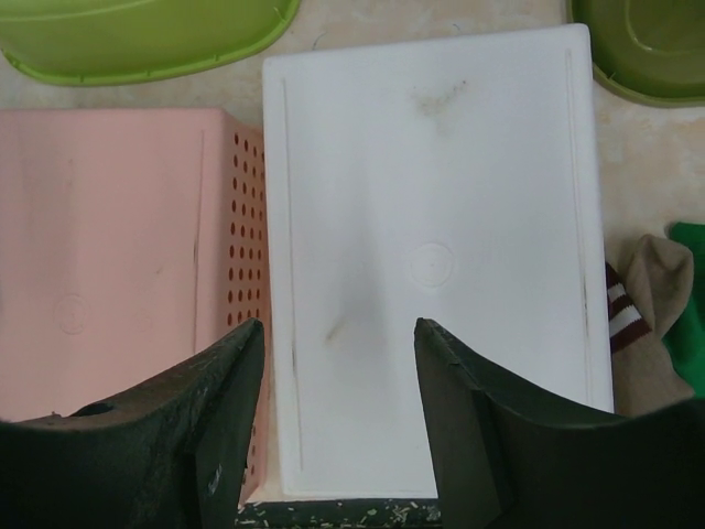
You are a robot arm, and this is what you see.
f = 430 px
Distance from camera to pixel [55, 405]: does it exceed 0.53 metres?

Nope.

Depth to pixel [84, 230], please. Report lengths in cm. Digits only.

27.0

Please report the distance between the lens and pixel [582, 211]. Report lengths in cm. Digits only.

23.7

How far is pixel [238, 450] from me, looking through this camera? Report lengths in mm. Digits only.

113

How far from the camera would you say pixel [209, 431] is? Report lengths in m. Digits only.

0.088

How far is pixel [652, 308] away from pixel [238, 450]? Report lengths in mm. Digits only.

286

